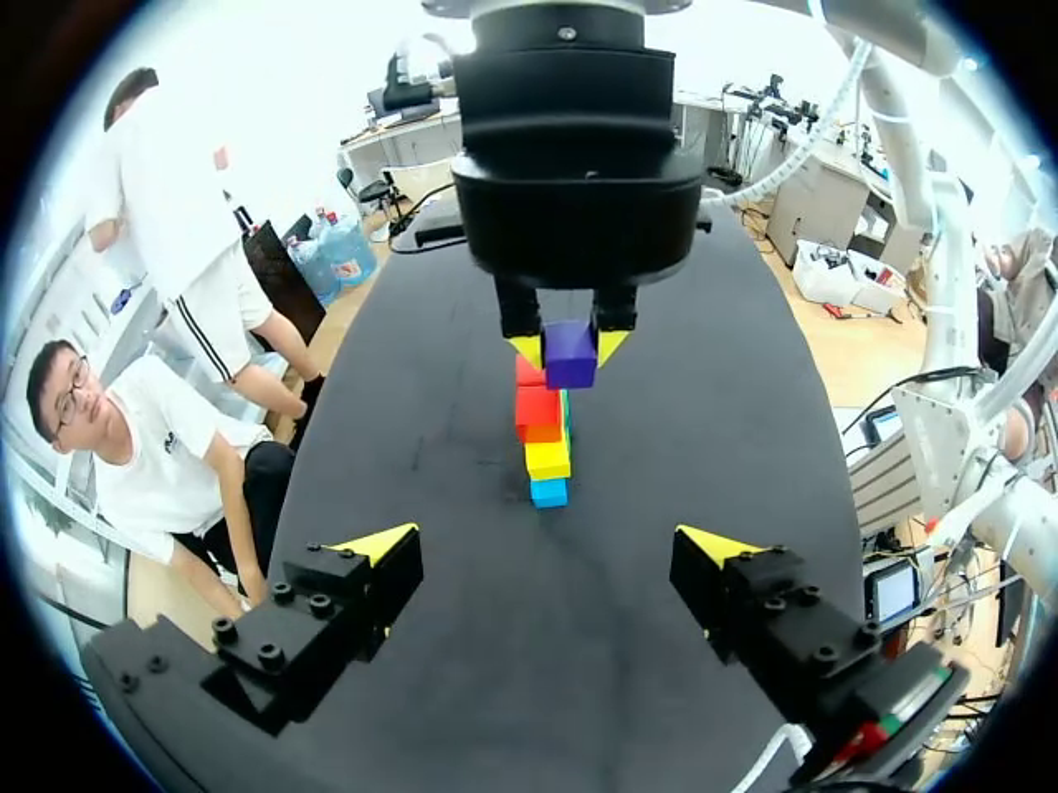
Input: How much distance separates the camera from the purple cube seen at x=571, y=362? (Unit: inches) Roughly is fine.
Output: 8 inches
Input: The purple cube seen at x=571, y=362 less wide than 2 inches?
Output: Yep
